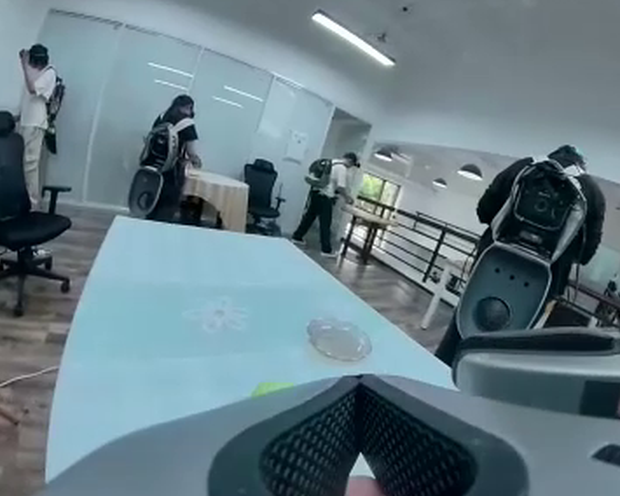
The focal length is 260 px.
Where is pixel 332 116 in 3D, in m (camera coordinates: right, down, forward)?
(0.344, -2.272, 4.270)

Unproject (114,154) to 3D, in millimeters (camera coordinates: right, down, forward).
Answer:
(-2462, -1142, 2906)

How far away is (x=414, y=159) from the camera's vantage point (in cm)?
496.0

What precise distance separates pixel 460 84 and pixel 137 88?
14.506 feet

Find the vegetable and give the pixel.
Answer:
(268, 386)

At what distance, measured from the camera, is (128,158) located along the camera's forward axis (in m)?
3.01

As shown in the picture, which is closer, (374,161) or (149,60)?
(149,60)

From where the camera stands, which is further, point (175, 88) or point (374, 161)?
point (374, 161)

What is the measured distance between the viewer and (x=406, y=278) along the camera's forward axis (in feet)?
13.12

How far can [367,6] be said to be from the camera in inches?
112.45

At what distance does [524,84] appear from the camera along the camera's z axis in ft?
7.87

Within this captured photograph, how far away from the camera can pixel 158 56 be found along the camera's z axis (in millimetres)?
2717

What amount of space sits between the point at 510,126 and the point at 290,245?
334.7 cm

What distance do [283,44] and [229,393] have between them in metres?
4.42

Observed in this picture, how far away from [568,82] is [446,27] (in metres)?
1.80

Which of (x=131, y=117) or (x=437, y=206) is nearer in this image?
(x=131, y=117)

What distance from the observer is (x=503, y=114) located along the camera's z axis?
2.70 meters

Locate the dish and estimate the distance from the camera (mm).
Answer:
(337, 339), 611 mm

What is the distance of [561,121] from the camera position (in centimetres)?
208.1
